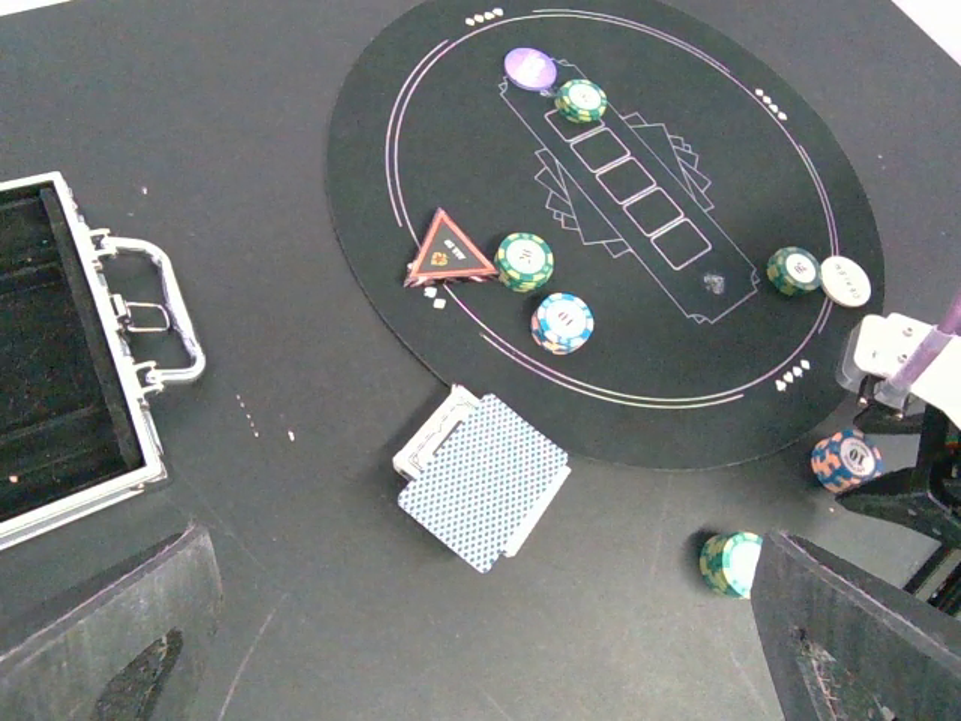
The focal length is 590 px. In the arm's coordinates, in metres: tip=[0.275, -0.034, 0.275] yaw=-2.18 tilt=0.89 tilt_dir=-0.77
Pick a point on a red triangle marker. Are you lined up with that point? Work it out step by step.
Red triangle marker: at (448, 256)
Spot straight below the gripper: (397, 614)
Offset right in the picture ~ 0.017 m
Offset up in the picture ~ 0.234 m
Picture right, in the arm's axes = (cos(yaw), sin(yaw)) = (cos(-2.18), sin(-2.18)) = (-0.572, -0.820)
Picture up, in the arm's axes = (-sin(yaw), cos(yaw)) = (0.820, -0.572)
Move = offset right * picture right + offset up * picture up = 0.017 * (-0.572, -0.820) + 0.234 * (0.820, -0.572) = (0.182, -0.148) m
Target = tip + move = (0.275, -0.034) + (0.182, -0.148) = (0.457, -0.182) m
Distance to move = sqrt(0.182**2 + (-0.148)**2) = 0.235 m
Lined up (within 0.02 m)? 0.235 >= 0.02, so no
